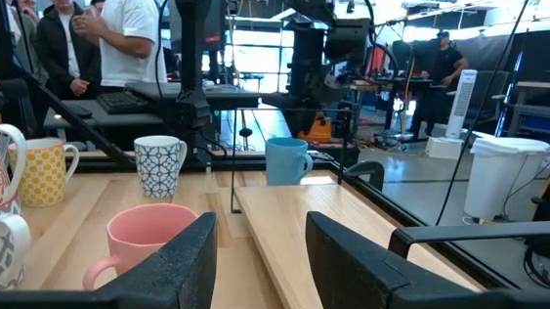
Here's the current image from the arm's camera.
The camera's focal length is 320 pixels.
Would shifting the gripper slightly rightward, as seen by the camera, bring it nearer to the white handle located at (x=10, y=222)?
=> no
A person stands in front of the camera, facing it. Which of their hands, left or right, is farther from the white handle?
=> left
